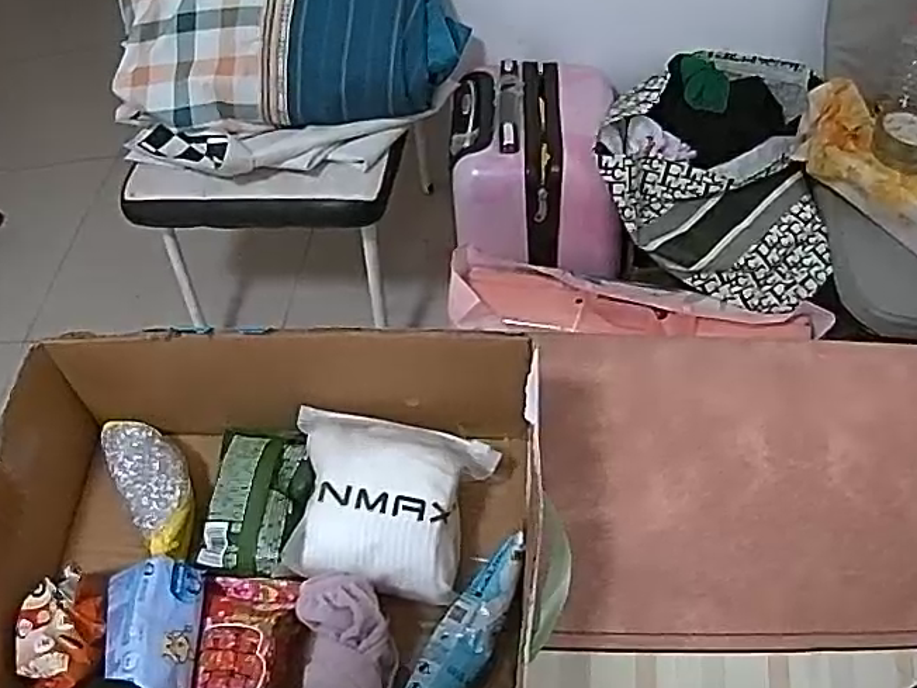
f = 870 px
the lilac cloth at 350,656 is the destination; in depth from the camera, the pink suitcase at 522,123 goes closer
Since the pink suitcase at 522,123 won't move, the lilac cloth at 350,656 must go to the right in the image to meet it.
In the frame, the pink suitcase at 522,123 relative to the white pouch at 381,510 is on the right.
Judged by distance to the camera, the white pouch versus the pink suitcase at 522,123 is closer.
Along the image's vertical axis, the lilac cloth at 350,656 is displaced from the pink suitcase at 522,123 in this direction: down.
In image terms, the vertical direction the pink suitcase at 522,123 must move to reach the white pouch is down.
